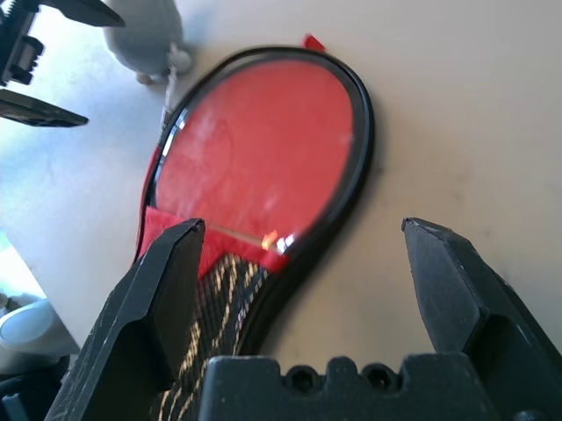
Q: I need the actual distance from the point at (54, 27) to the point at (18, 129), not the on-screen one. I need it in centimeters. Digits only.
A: 18.8
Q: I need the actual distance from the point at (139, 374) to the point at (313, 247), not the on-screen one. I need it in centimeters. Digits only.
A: 15.0
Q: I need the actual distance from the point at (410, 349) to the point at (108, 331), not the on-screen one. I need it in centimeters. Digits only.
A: 15.8
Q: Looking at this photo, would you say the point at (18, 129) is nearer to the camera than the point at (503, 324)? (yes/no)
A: No
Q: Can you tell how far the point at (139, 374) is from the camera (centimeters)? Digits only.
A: 7.0
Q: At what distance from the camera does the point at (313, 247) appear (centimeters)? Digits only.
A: 21.0
